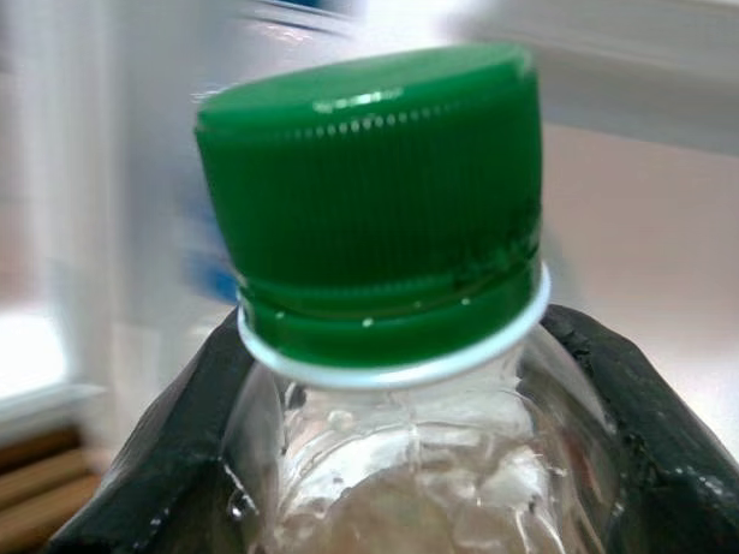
From the viewpoint of this shot, is the spot at column 189, row 405 under 20 centimeters away? True or false?
Answer: true
Where along the depth axis is the spot at column 363, row 353, counting from the camera? Measure in centimeters.
Answer: about 6.1 centimeters
Work out how far the spot at column 185, row 391 is from the camera's viewpoint. Measure in centimeters.
Answer: about 6.6 centimeters
Along the viewing direction, how far away is the spot at column 568, row 371? Measure in centimeters.
Answer: about 6.9 centimeters
Estimate how far the spot at column 185, row 391 lies from the spot at column 350, row 361 in the physical scene. Measure in centimeters.
Answer: about 2.3 centimeters
So how far away from us is the spot at column 278, row 299 in this picture? Measure in centimeters.
Answer: about 6.2 centimeters
How far does the spot at column 350, row 361 lie from the point of view of this shot? Measure in centimeters.
Answer: about 6.2 centimeters
the depth at the spot at column 189, row 397? Measure in centimeters.
Answer: about 6.5 centimeters
